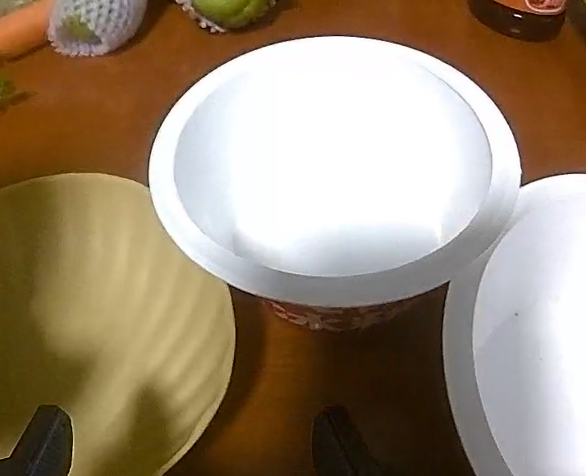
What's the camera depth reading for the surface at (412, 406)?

15.1 cm.

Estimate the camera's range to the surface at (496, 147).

13.8 cm.

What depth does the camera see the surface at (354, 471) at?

8.8 cm.

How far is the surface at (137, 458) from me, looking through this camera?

13.4 cm.

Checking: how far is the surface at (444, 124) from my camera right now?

16.1 cm.

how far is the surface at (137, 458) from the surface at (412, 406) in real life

8.6 cm.

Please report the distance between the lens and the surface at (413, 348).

16.3 cm.

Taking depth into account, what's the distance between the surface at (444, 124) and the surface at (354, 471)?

11.5 cm.

